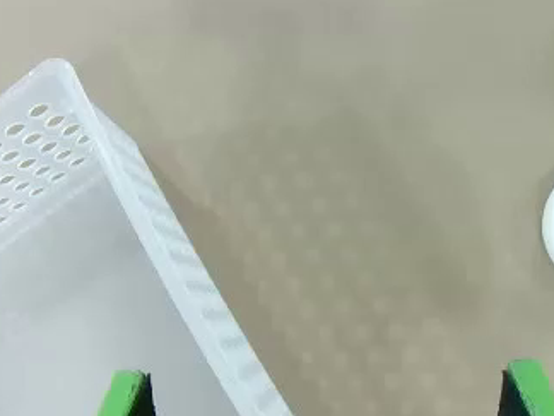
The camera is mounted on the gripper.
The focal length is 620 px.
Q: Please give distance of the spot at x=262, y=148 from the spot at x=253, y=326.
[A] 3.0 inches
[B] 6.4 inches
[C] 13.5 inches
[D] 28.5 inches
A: A
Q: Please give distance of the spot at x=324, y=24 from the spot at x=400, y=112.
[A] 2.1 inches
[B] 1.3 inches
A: A
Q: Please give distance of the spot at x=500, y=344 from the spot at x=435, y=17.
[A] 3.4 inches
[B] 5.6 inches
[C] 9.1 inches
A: B
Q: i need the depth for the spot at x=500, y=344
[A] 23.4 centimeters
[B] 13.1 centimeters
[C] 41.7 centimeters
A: A
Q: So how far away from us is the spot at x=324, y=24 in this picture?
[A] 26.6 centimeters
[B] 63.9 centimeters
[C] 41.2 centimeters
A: A
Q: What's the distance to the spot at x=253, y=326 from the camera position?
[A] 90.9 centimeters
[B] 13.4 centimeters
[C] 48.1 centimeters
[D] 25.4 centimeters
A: D
